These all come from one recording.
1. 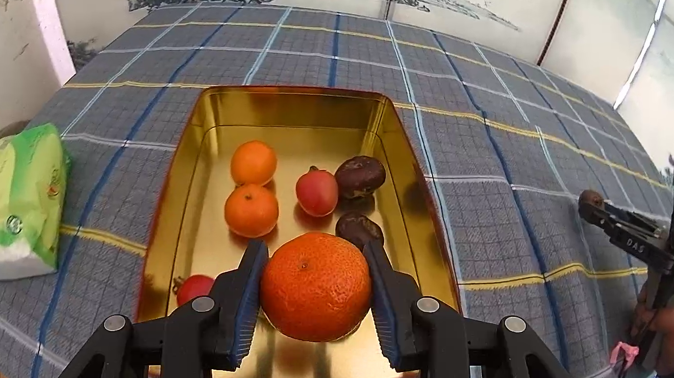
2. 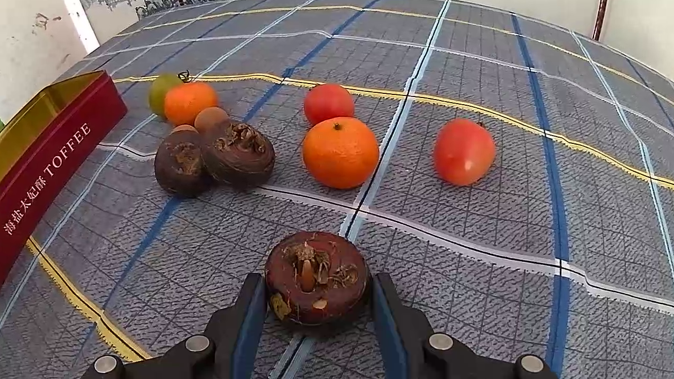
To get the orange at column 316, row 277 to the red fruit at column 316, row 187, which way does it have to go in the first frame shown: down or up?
Up.
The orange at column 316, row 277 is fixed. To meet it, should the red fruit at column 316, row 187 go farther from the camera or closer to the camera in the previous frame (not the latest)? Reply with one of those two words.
Closer.
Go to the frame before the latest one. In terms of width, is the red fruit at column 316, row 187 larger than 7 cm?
Nope.
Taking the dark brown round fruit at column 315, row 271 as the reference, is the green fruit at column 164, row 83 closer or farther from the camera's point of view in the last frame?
Farther.
